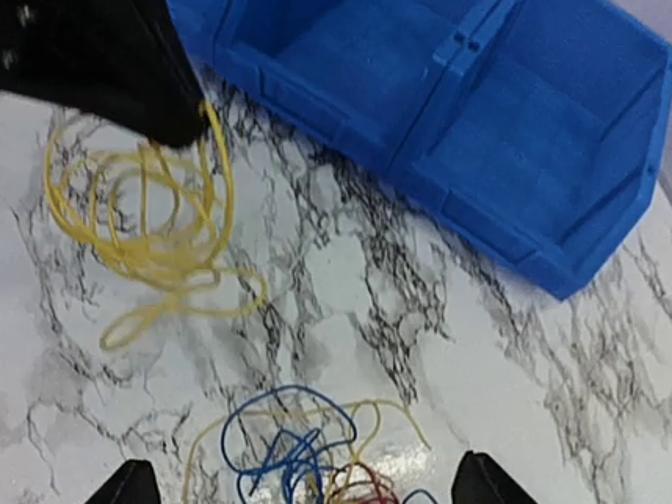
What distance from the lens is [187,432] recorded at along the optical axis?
0.296 m

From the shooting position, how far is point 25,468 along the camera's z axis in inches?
10.40

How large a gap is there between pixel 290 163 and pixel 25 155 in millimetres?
201

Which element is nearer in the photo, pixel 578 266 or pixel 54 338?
pixel 54 338

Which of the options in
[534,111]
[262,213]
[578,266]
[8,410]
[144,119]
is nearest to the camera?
[144,119]

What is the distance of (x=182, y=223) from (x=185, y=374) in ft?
0.340

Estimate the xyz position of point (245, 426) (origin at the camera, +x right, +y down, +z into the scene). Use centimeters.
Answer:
(-5.2, 10.3, 30.4)

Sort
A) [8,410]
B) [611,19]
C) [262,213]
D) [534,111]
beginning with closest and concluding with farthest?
1. [8,410]
2. [262,213]
3. [611,19]
4. [534,111]

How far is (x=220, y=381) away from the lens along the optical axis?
31.3cm

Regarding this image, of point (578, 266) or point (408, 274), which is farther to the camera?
point (408, 274)

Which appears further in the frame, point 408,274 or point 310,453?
point 408,274

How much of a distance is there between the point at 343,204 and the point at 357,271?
0.170 feet

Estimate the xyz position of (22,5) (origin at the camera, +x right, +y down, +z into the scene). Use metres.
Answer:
(-0.084, -0.066, 0.118)

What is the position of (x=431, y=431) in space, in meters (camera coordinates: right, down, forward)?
(0.060, 0.112, 0.324)

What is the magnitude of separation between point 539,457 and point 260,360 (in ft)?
0.641

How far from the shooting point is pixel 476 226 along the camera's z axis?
1.148ft

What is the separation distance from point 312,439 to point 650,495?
10.11 inches

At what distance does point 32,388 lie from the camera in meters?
0.285

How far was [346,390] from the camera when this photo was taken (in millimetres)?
325

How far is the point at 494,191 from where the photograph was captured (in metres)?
0.409

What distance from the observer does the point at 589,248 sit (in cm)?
32.7

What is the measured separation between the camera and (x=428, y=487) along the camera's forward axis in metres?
0.307

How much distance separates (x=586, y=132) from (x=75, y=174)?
43.9cm
